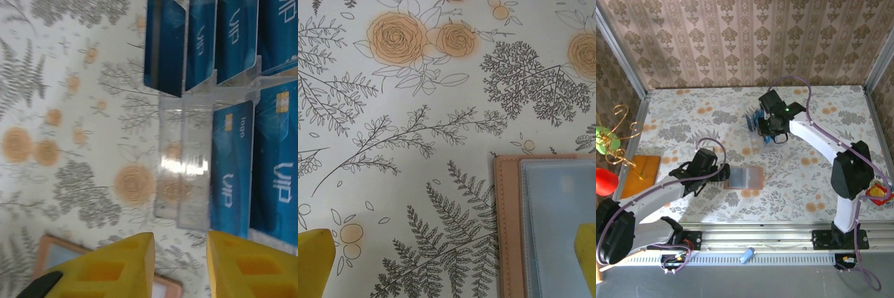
The sideways correction needed to align the end effector with the credit cards at (288, 162) is 58 millimeters to the right.
In the end effector frame, the vertical misalignment between the approach axis and the credit cards at (288, 162) is 12 millimeters up.
Relative to the camera, the credit cards at (288, 162) sits at a depth of 128 millimeters.
